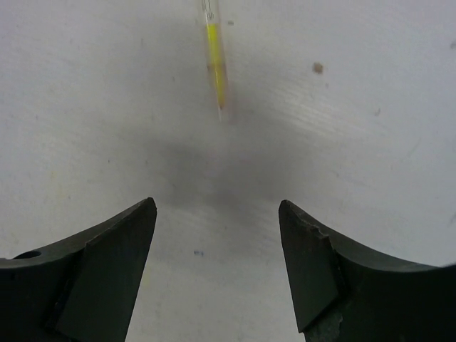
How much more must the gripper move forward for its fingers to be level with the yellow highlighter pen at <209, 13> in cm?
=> 8.9
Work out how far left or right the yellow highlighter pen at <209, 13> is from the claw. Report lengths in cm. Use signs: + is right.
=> -0.5
